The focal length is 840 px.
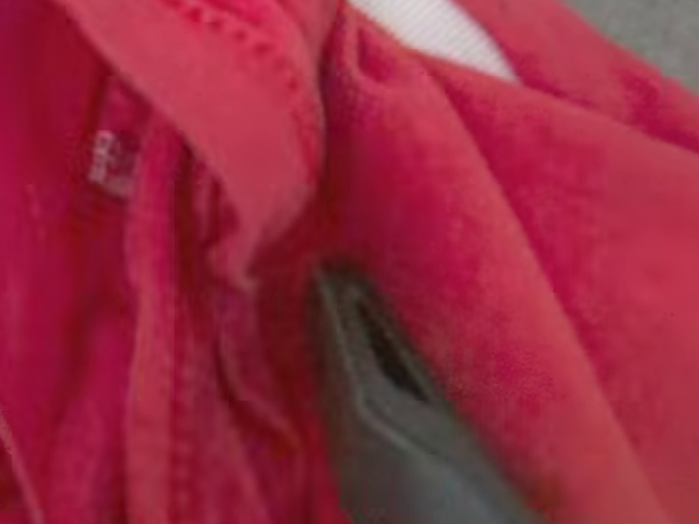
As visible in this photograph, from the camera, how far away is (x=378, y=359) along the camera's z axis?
94mm

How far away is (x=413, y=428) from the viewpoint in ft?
0.281

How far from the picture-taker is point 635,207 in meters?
0.118

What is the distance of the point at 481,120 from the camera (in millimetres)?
115

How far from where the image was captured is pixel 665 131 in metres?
0.128

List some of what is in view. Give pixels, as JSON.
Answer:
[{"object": "garment", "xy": [122, 210]}]

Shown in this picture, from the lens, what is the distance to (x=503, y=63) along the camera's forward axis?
0.122 metres

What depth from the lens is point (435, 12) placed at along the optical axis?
123 millimetres

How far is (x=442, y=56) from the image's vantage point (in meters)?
0.118
